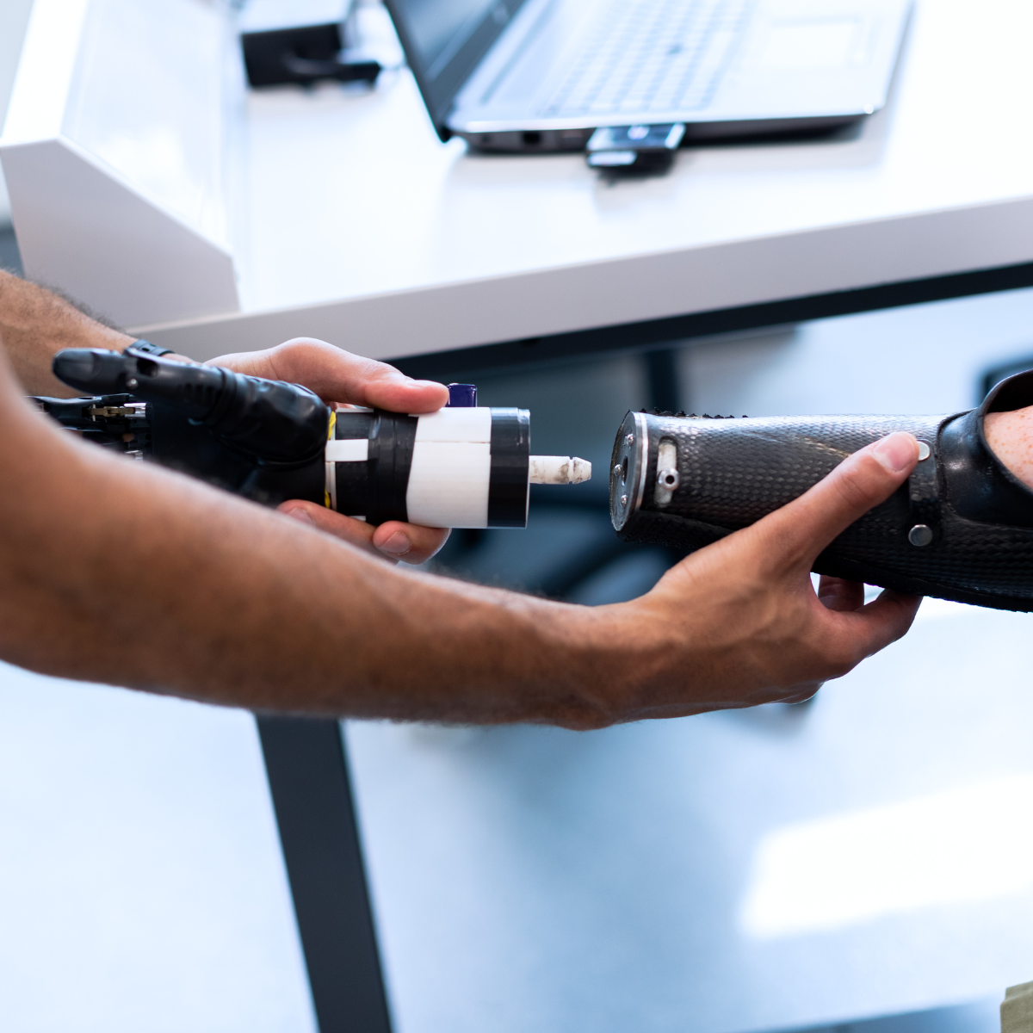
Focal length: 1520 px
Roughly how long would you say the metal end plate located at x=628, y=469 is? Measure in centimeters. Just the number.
5.3
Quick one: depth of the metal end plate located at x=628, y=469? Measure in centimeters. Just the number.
67.7
